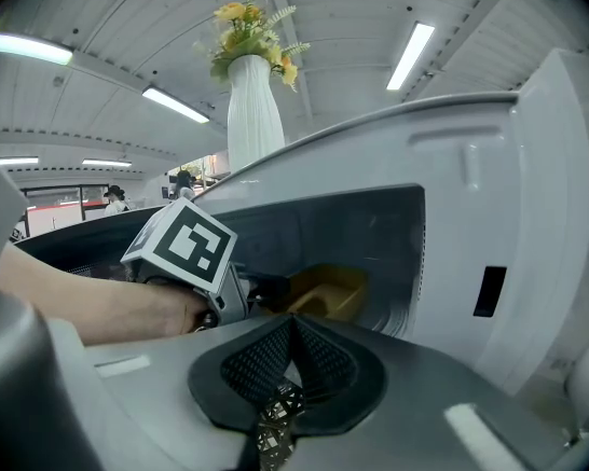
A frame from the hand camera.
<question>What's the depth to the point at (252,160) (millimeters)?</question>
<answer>Around 210 mm</answer>
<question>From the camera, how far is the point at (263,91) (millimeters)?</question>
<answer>Around 204 mm</answer>
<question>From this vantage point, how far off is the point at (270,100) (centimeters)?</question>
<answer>Around 21.1 cm</answer>
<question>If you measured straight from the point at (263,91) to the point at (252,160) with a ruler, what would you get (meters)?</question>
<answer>Around 0.122 m</answer>
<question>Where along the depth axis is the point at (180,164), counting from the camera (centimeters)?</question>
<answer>Around 383.6 cm</answer>
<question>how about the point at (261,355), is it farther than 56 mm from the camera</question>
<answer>Yes</answer>
